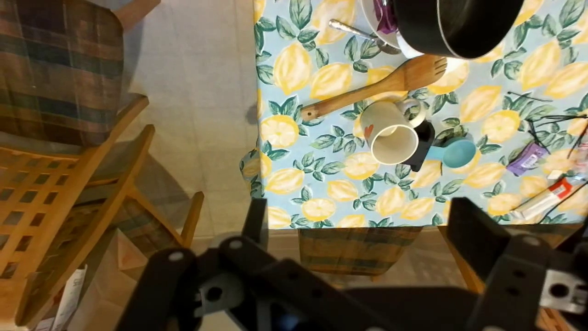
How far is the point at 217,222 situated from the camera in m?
1.850

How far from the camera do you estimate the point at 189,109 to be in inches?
57.45

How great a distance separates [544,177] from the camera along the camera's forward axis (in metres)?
0.785

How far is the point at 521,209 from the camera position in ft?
2.756

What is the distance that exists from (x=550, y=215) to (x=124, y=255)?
52.42 inches

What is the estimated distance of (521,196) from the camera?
2.678ft

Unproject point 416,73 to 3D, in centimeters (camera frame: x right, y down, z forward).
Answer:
(21.1, -16.7, 59.5)

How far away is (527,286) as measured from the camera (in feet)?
0.285

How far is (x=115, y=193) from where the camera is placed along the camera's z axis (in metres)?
1.125

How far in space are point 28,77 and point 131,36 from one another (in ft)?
1.558

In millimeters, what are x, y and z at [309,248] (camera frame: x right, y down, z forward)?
(50, 311, 1312)

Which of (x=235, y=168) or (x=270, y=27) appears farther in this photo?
(x=235, y=168)

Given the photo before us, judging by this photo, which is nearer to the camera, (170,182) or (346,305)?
(346,305)

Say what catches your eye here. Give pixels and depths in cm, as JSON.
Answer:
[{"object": "wooden spatula", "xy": [386, 85], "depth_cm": 60.7}, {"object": "turquoise measuring cup", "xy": [459, 153], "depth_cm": 70.3}]

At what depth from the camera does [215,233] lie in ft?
6.236

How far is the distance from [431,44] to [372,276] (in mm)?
1203

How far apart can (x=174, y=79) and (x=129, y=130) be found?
0.333m

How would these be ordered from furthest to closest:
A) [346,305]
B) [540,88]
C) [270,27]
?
[540,88], [270,27], [346,305]
